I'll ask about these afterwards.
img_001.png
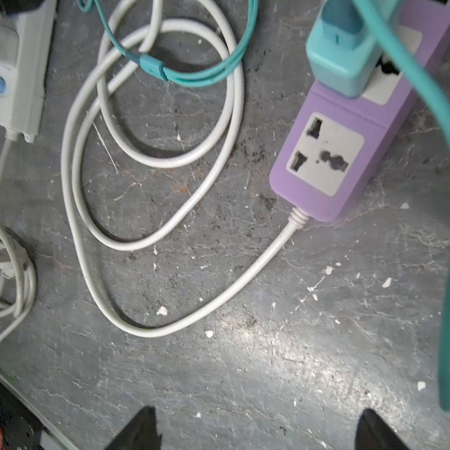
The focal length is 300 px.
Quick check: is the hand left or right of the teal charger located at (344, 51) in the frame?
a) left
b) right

a

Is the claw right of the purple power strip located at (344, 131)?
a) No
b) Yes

a

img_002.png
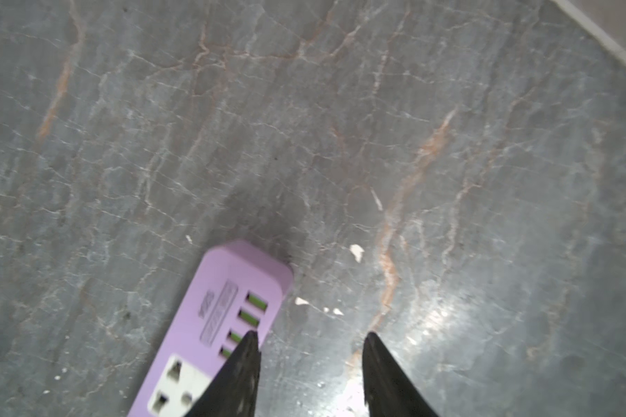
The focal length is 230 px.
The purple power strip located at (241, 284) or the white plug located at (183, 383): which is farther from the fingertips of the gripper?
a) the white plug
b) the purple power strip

a

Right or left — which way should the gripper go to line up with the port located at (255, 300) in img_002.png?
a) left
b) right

a

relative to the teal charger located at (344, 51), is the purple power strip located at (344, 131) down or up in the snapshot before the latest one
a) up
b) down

b

